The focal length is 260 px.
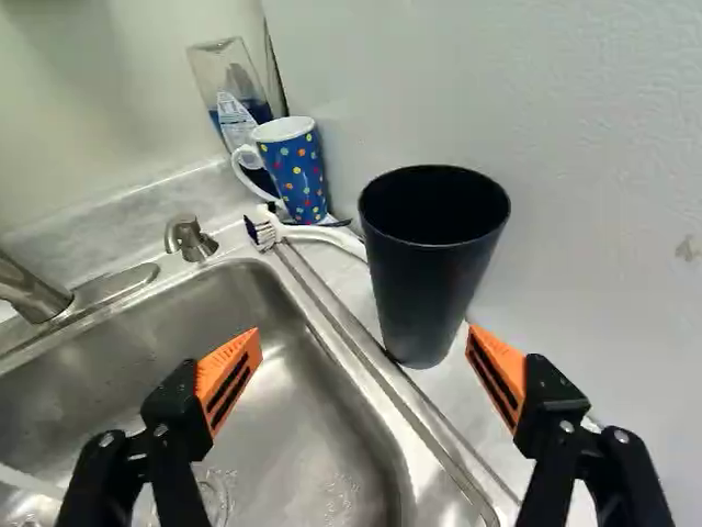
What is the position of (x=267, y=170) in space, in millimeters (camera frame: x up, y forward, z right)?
(160, 396, -145)

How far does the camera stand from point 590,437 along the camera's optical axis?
4.09 inches

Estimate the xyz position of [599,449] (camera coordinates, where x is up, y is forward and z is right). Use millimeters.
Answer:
(-68, 99, 93)

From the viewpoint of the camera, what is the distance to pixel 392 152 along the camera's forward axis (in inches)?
10.25

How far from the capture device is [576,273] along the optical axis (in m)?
0.17

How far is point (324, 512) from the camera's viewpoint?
0.34 metres

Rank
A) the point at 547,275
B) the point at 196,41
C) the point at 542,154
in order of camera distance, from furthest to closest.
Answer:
1. the point at 196,41
2. the point at 547,275
3. the point at 542,154

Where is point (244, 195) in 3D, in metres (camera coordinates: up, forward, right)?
(0.147, 0.478, -0.218)

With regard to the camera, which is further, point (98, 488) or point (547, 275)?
point (547, 275)

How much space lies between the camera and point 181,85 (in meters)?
0.37

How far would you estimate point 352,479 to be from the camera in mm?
351

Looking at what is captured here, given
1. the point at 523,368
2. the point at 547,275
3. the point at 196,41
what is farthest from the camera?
the point at 196,41

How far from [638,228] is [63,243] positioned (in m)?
0.63

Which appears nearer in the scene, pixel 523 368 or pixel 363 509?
pixel 523 368

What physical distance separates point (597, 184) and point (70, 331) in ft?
1.79

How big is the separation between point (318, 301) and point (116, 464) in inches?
9.22

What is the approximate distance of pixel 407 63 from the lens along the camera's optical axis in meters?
0.20

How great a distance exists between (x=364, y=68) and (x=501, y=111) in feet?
0.48

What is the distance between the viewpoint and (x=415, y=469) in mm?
204

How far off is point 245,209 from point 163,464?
462mm

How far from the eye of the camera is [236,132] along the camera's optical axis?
379 millimetres

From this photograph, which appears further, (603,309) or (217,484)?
(217,484)

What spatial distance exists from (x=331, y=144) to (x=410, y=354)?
289 millimetres
